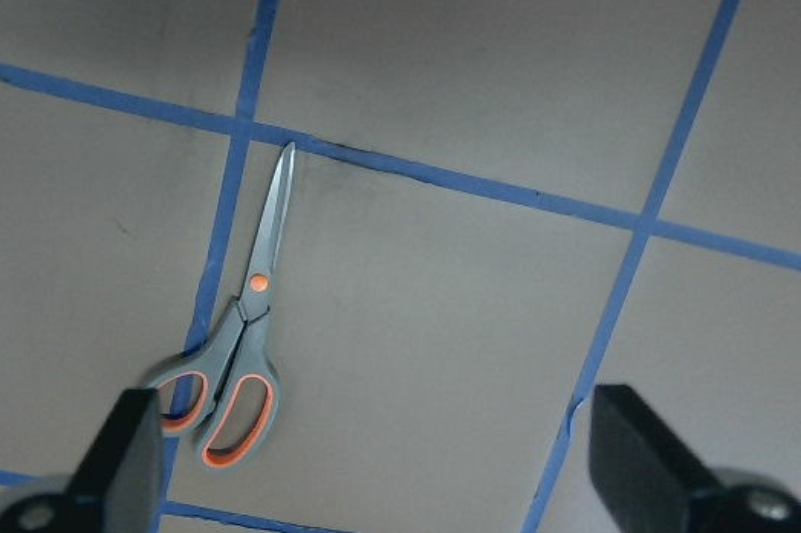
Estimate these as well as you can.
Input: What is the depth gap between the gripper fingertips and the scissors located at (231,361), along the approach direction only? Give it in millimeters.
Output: 241 millimeters
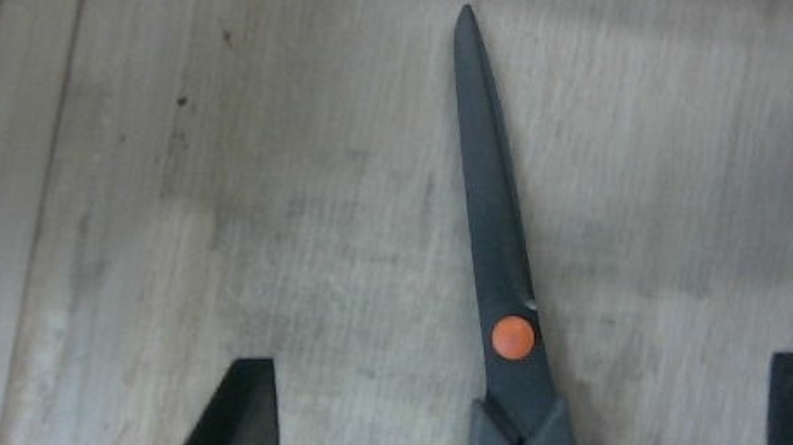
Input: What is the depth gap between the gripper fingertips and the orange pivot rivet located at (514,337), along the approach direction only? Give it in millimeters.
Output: 25 millimeters
